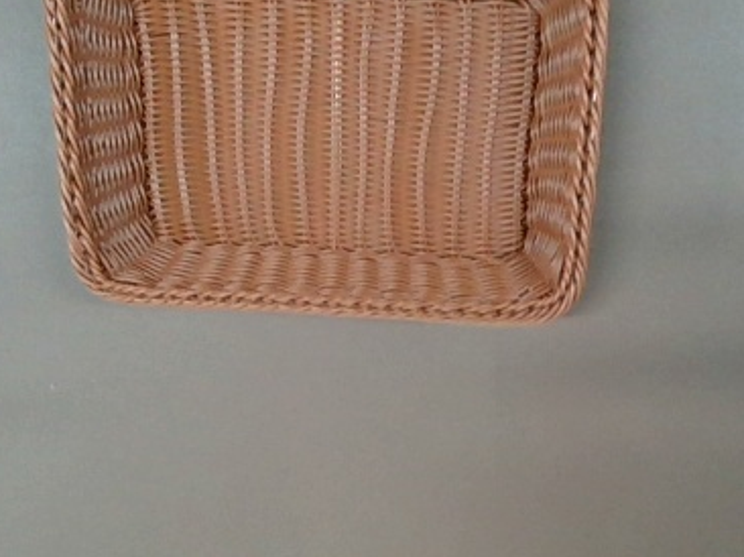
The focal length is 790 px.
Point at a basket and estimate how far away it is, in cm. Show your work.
Position in the image: (326, 106)
Edge pixels: (54, 97), (600, 125)
Size in pixels = √((600 - 54)² + (125 - 97)²) = 547 px
Physical size ≈ 34.5 cm
Depth = focal length · physical size / size in pixels = 790 · 34.5 / 547 = 49.8 cm
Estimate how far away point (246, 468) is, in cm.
63.0
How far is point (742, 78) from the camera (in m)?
0.537
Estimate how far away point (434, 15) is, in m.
0.528
